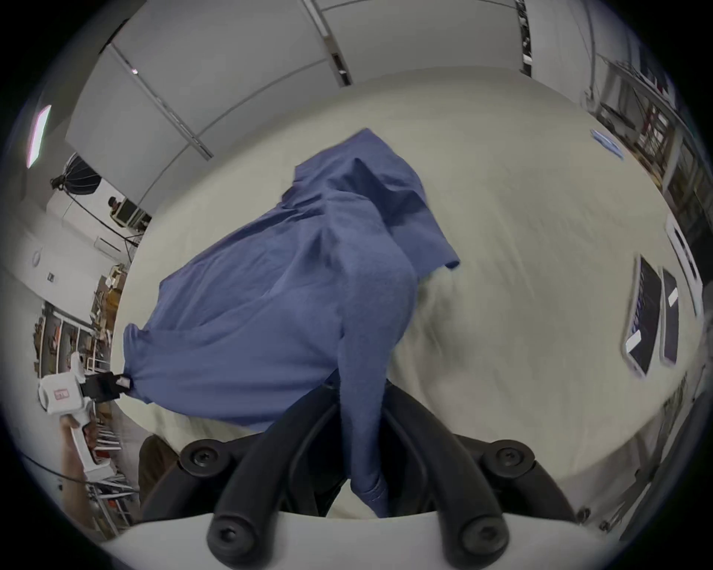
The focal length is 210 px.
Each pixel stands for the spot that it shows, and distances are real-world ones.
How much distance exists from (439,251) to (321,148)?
332 mm

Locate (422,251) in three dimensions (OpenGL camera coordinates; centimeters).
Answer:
(6.1, 3.2, -18.8)

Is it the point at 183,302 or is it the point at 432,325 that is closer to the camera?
the point at 432,325

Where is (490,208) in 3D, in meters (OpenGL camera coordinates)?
(0.154, 0.088, -0.201)

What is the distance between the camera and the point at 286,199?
311 mm

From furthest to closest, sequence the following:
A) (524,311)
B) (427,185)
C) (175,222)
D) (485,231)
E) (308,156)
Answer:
(175,222), (308,156), (427,185), (485,231), (524,311)

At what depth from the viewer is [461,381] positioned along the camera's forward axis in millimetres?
155

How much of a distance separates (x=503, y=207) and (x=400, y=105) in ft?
1.224

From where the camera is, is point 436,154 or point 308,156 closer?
point 436,154

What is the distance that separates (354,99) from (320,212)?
0.497m

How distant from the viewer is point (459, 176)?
0.759 ft

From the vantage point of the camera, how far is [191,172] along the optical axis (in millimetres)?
1078

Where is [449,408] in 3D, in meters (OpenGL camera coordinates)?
(0.079, -0.105, -0.149)

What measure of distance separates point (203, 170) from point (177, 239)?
0.479 meters

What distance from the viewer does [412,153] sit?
27.6 centimetres

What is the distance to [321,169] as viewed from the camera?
0.998ft

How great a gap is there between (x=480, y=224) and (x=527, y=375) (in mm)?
160

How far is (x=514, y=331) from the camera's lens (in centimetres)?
15.2

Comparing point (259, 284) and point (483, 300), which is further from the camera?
point (259, 284)

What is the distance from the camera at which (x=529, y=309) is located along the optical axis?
15.3 cm

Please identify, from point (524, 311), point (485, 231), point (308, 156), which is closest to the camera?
point (524, 311)

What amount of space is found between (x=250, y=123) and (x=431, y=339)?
146.6 centimetres

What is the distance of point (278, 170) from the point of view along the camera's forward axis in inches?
15.12
